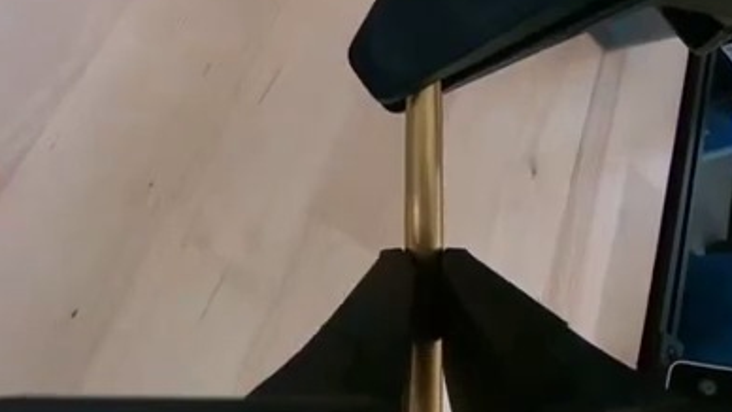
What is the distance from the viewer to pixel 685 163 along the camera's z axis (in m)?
0.410

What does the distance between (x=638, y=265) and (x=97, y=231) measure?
30.9 cm

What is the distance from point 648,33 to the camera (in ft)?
1.142

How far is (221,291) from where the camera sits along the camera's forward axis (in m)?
0.217

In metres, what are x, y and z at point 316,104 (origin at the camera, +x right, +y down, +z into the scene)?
(-0.021, -0.041, 0.248)

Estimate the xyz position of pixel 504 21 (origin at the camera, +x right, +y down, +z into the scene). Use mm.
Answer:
(22, -29, 93)

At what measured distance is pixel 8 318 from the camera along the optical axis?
179mm

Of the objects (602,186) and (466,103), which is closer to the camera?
(466,103)

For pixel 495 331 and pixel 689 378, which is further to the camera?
pixel 689 378

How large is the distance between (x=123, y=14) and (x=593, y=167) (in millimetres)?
267

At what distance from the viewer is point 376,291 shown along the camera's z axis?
86 mm

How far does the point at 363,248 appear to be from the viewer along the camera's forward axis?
0.255 meters

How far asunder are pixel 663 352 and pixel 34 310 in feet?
1.092

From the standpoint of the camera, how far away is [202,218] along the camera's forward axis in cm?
21.6

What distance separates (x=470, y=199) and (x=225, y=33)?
5.43 inches

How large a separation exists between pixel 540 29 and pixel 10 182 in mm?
160

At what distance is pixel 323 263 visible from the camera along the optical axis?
243 mm

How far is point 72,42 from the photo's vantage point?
196 millimetres

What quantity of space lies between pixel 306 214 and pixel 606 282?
19.9 cm

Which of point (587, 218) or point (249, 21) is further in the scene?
point (587, 218)

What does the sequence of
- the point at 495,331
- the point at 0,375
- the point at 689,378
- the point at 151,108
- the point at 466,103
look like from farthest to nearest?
the point at 689,378 > the point at 466,103 > the point at 151,108 > the point at 0,375 > the point at 495,331

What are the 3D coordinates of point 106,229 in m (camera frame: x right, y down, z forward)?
(-0.084, 0.007, 0.197)

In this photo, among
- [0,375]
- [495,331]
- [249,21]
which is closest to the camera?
[495,331]
